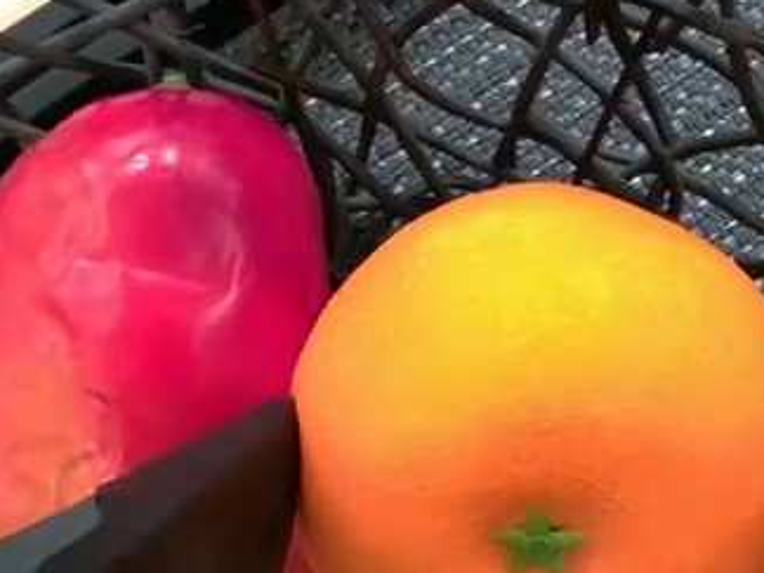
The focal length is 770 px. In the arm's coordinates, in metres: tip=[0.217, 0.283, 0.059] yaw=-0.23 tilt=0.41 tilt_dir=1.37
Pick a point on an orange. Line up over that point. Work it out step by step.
Orange: at (548, 442)
Going straight down, the gripper lands at: (563, 438)
Gap right in the image ≈ -0.004 m
Gap up in the image ≈ 0.002 m
Image right, in the arm's axes = (cos(yaw), sin(yaw)) = (cos(-0.23), sin(-0.23)) = (0.974, -0.228)
Image up, in the arm's axes = (-sin(yaw), cos(yaw)) = (0.228, 0.974)
Move = gap right × image right + gap up × image up = -0.004 × (0.974, -0.228) + 0.002 × (0.228, 0.974) = (-0.003, 0.003) m
Target = tip + move = (0.217, 0.283) + (-0.003, 0.003) = (0.214, 0.286) m
Distance to move = √((-0.003)² + 0.003²) = 0.004 m
Lined up to begin with (within 0.02 m)? 0.004 < 0.02, so yes
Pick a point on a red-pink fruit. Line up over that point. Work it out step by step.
Red-pink fruit: at (135, 324)
Going straight down, the gripper lands at: (563, 438)
Gap right in the image ≈ -0.065 m
Gap up in the image ≈ 0.017 m
Image right, in the arm's axes = (cos(yaw), sin(yaw)) = (cos(-0.23), sin(-0.23)) = (0.974, -0.228)
Image up, in the arm's axes = (-sin(yaw), cos(yaw)) = (0.228, 0.974)
Move = gap right × image right + gap up × image up = -0.065 × (0.974, -0.228) + 0.017 × (0.228, 0.974) = (-0.059, 0.031) m
Target = tip + move = (0.217, 0.283) + (-0.059, 0.031) = (0.158, 0.314) m
Distance to move = √((-0.059)² + 0.031²) = 0.067 m
Lined up to begin with (within 0.02 m)? 0.067 ≥ 0.02, so no
